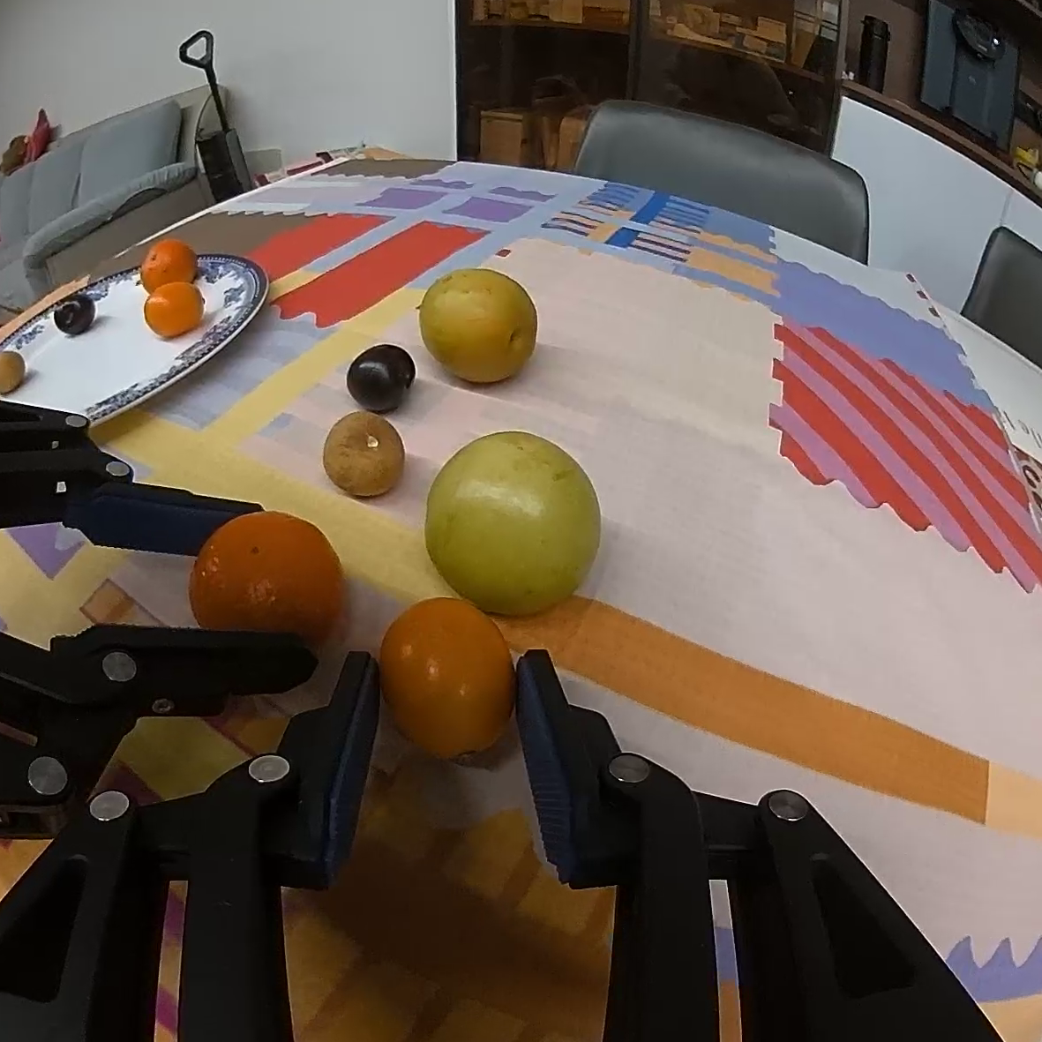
Edge to edge, the small brown fruit at column 362, row 456 spans 2.7 centimetres.
In camera coordinates, the small brown fruit at column 362, row 456 has a depth of 16.9 centimetres.
Of the two, the green apple at column 514, row 507 and the blue-rimmed white plate at column 102, row 372, the one nearest the camera is the green apple.
